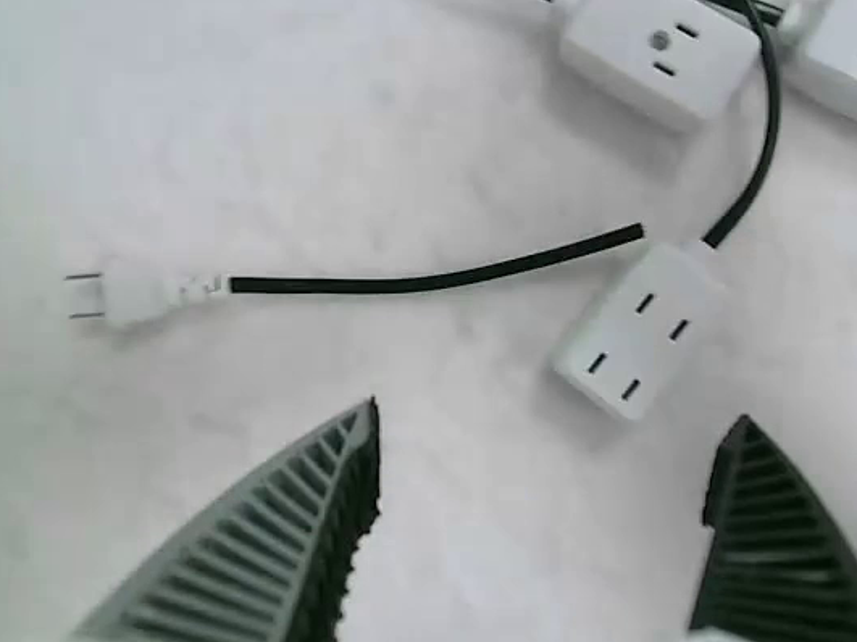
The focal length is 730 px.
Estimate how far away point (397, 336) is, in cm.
21.8
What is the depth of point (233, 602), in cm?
8.8
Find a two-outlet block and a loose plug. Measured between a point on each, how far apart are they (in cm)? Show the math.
Two-outlet block: pixel (641, 333), depth ≈ 20.5 cm
Loose plug: pixel (123, 295), depth ≈ 21.6 cm
Gap across the image ≈ 14.9 cm
Depth gap = 21.6 − 20.5 = 1.1 cm
Straight-line distance = √(gap across the image² + depth gap²) = √(14.9² + 1.1²) = 14.9 cm
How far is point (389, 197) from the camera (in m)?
0.215
